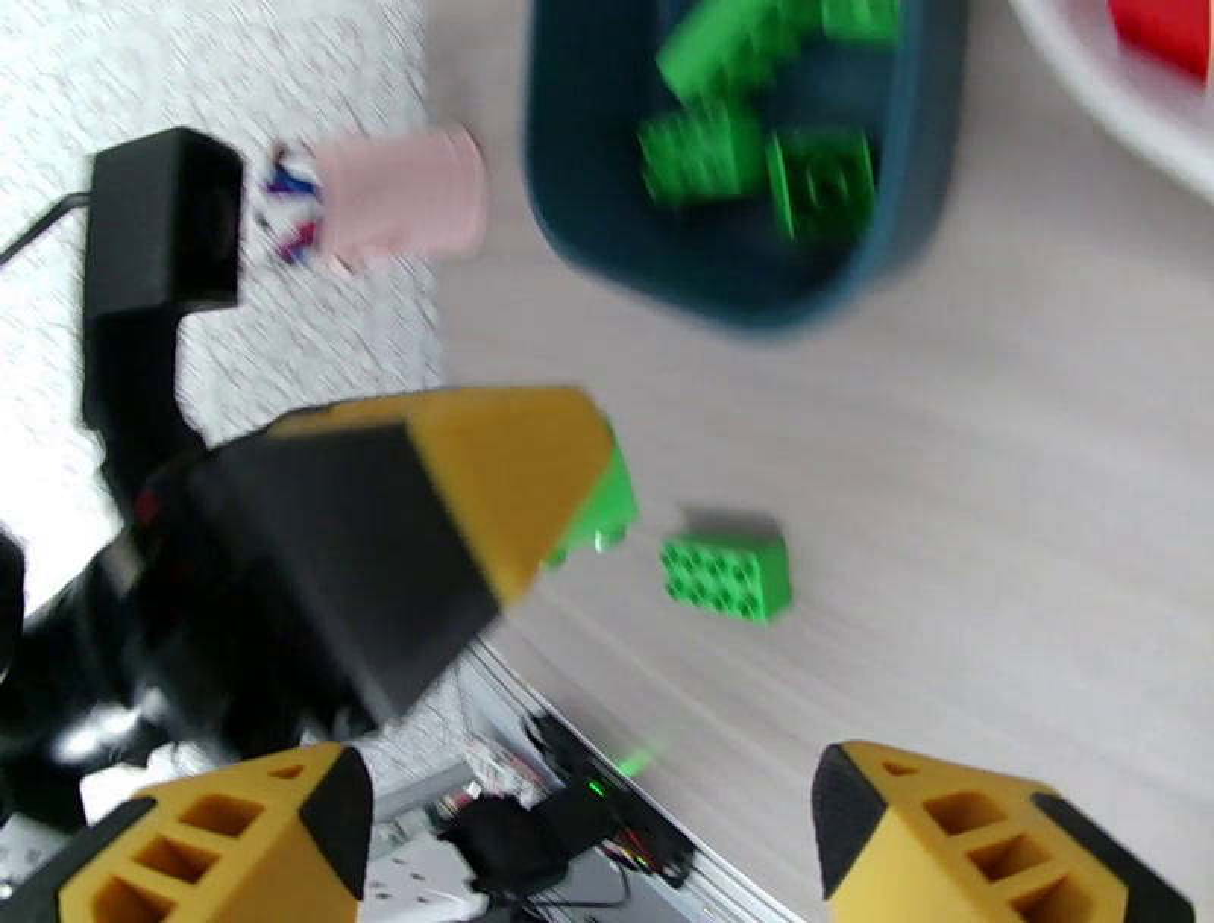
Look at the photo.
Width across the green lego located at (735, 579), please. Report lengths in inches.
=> Roughly 1.3 inches.
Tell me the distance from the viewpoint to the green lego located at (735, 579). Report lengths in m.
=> Roughly 0.268 metres from the viewpoint.
